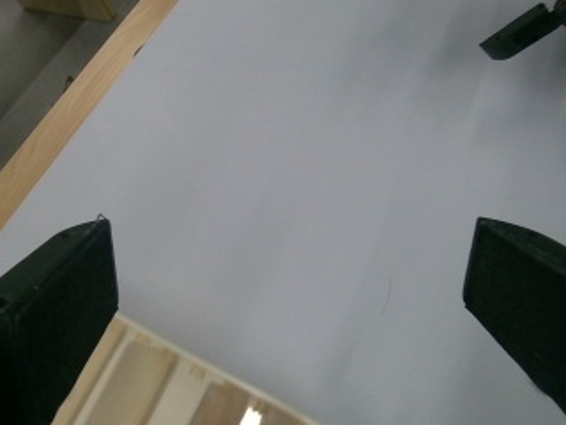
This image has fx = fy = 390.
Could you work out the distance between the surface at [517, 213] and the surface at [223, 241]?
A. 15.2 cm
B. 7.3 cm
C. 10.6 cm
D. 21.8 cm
D
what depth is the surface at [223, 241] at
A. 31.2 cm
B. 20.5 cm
A
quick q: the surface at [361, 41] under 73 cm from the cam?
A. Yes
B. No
A
